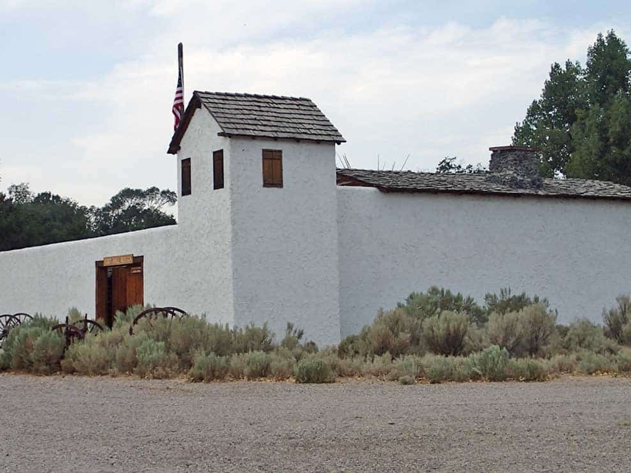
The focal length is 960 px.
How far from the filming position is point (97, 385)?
1426cm

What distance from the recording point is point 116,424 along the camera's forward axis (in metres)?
9.97

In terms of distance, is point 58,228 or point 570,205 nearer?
point 570,205

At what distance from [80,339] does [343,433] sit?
9.57 metres

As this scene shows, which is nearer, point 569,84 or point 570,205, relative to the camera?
point 570,205

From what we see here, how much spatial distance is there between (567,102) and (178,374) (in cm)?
4275

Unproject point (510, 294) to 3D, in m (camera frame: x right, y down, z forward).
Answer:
(4.37, 1.30, 21.42)

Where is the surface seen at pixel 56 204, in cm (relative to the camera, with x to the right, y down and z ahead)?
(-1831, -225, 6733)

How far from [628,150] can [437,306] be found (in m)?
30.8

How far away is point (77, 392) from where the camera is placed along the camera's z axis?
1330cm

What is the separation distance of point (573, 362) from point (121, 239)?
11.3m

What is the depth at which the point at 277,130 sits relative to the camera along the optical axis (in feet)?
62.0

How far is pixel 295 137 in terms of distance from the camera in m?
18.9

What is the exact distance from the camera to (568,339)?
17.7m

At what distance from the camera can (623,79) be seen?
174ft

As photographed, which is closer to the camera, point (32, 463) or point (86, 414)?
point (32, 463)

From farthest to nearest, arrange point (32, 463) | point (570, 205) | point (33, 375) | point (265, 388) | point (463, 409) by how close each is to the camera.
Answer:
point (570, 205) → point (33, 375) → point (265, 388) → point (463, 409) → point (32, 463)

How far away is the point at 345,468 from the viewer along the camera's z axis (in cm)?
748

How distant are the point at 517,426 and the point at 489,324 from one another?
8.07 m

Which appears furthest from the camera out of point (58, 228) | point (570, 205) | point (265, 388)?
point (58, 228)

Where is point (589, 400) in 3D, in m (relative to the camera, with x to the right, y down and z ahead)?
(3.22, 1.92, 11.26)

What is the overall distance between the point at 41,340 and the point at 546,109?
42.8 metres

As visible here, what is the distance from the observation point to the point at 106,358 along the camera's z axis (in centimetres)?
1600
